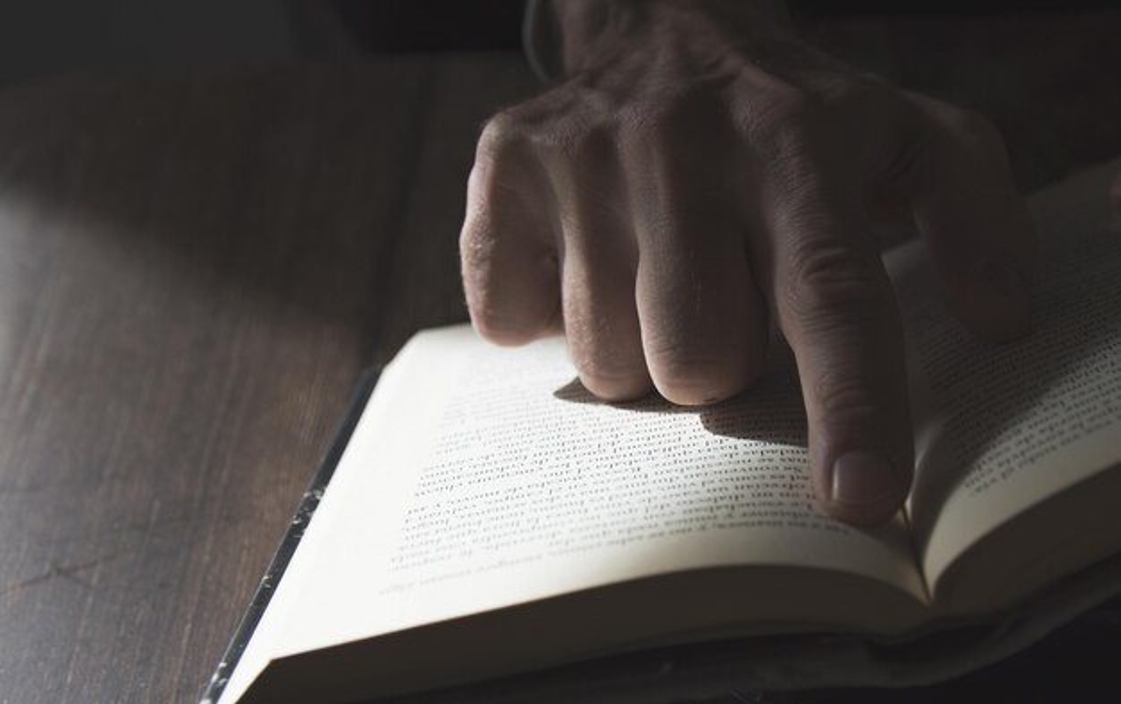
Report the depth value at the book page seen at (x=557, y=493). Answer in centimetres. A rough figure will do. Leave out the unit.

40

